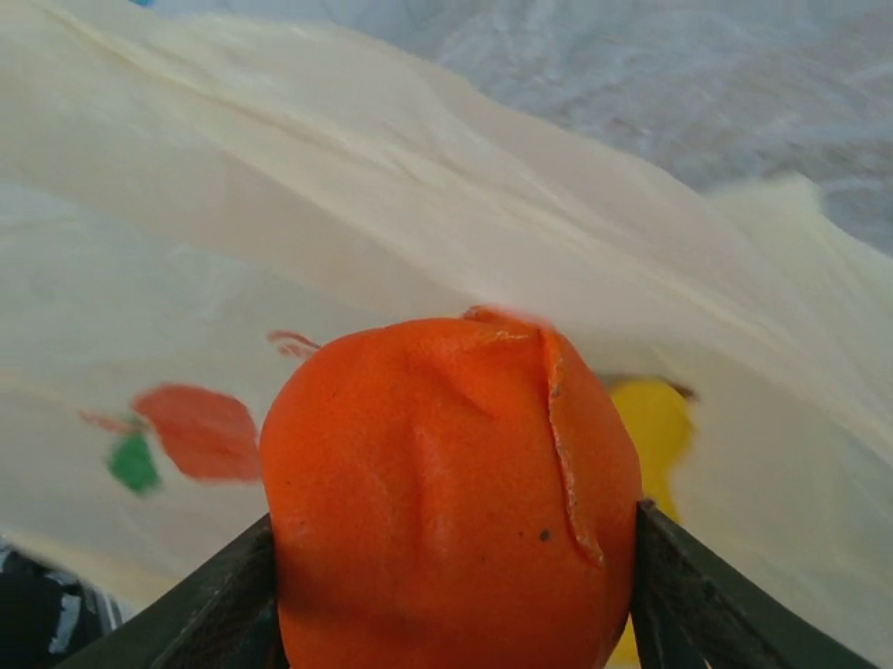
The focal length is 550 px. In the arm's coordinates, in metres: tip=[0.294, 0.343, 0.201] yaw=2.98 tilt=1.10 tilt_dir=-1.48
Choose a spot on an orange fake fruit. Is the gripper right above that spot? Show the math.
Orange fake fruit: at (447, 488)
Where the gripper would land: (463, 534)
Error right in the image ≈ 0.008 m, ignoring height (the point only appears left of the landing spot because of the viewpoint)
Error up in the image ≈ 0.000 m
Image right, in the arm's axes = (cos(yaw), sin(yaw)) = (cos(2.98), sin(2.98)) = (-0.987, 0.161)
Image up, in the arm's axes = (-sin(yaw), cos(yaw)) = (-0.161, -0.987)
Move = error right × image right + error up × image up = 0.008 × (-0.987, 0.161) + 0.000 × (-0.161, -0.987) = (-0.008, 0.001) m
Target = tip + move = (0.294, 0.343) + (-0.008, 0.001) = (0.286, 0.344) m
Length of the move = √((-0.008)² + 0.001²) = 0.008 m
Lined up (within 0.02 m)? 0.008 < 0.02, so yes
